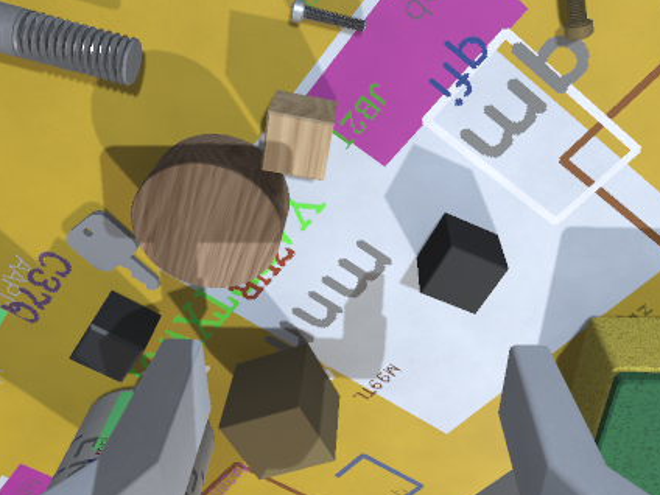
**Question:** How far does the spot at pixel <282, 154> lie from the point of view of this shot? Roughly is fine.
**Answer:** approximately 202 mm

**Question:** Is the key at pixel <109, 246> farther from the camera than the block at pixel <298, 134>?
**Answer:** yes

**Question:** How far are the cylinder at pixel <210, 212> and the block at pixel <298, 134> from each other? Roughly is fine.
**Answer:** approximately 44 mm

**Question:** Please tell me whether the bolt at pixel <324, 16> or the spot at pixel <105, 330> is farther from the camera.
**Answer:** the spot at pixel <105, 330>

